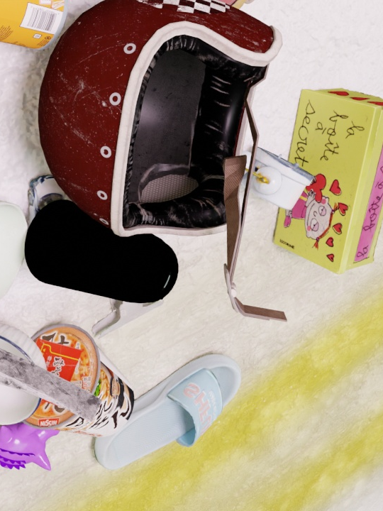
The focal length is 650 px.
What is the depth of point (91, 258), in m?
0.68
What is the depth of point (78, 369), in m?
0.72
